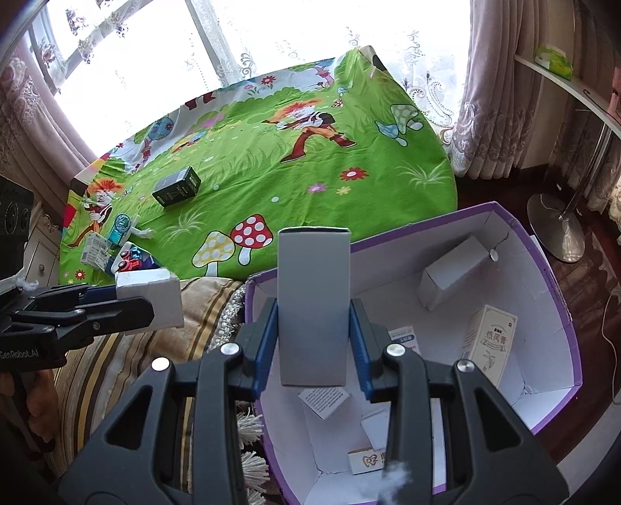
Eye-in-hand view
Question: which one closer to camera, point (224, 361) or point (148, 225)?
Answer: Point (224, 361).

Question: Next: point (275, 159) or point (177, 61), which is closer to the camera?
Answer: Point (275, 159) is in front.

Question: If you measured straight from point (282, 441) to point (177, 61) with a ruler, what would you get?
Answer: It's about 0.987 metres.

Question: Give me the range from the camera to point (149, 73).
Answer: 0.524 metres, roughly.

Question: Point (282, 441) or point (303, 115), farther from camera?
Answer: The more distant is point (303, 115).

